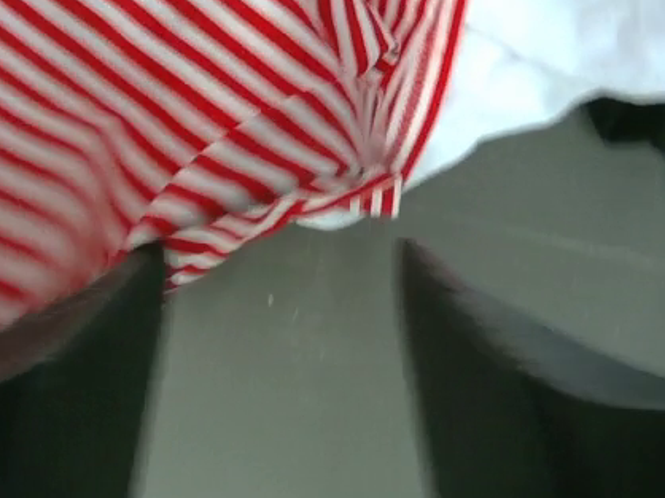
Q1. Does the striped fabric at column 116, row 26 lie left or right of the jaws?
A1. My answer: left.

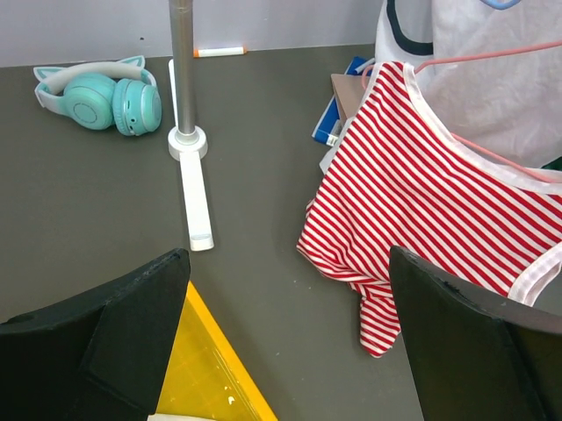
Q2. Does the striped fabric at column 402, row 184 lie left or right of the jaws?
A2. My answer: right.

